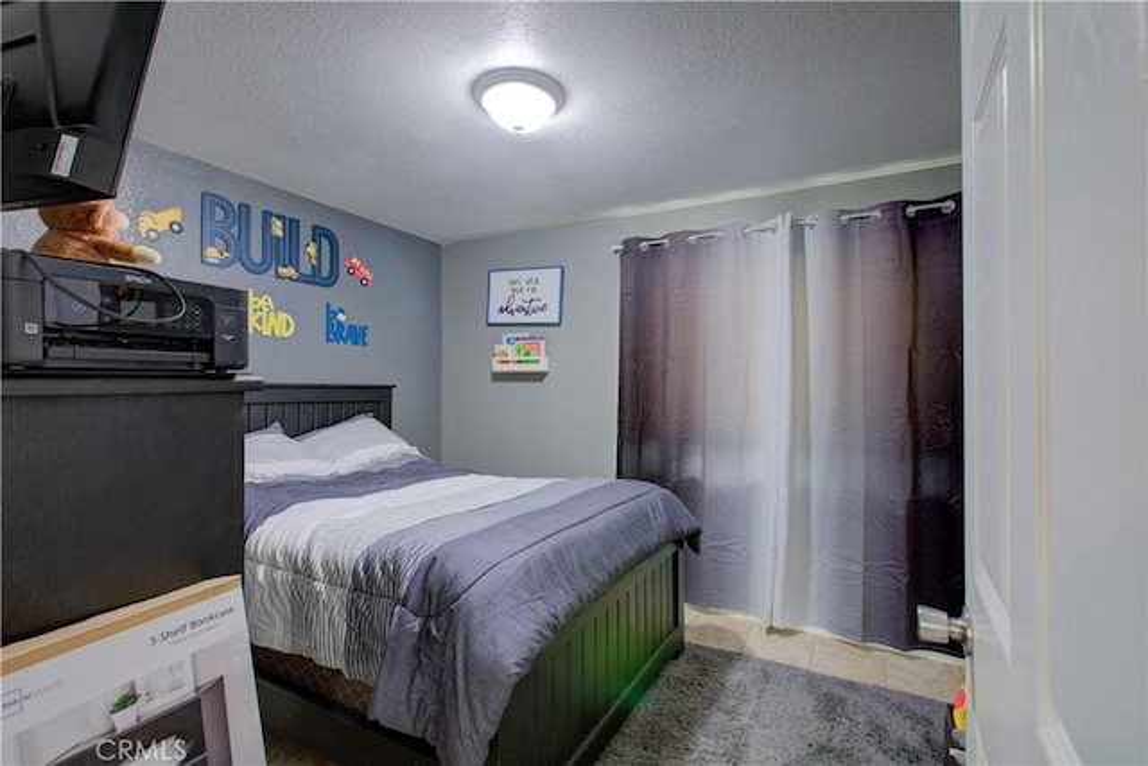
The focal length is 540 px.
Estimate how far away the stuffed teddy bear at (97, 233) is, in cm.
92.6
